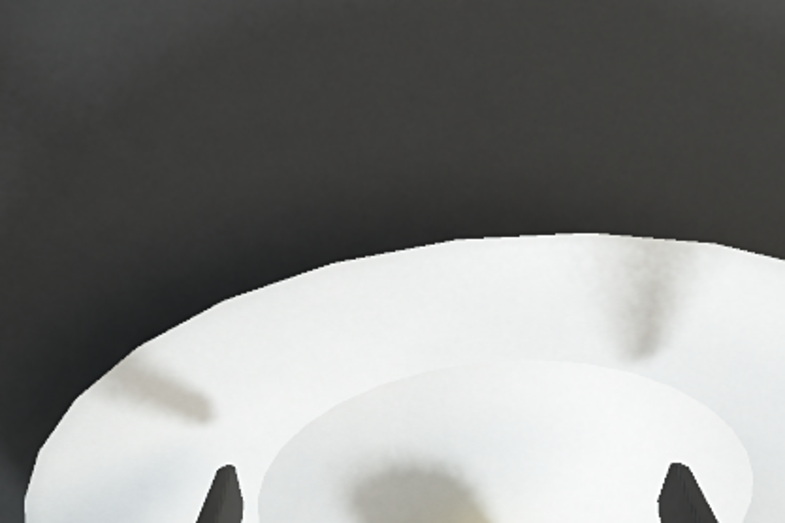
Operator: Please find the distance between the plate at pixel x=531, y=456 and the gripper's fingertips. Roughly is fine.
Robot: approximately 3 centimeters
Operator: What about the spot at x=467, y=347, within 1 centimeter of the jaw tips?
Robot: no
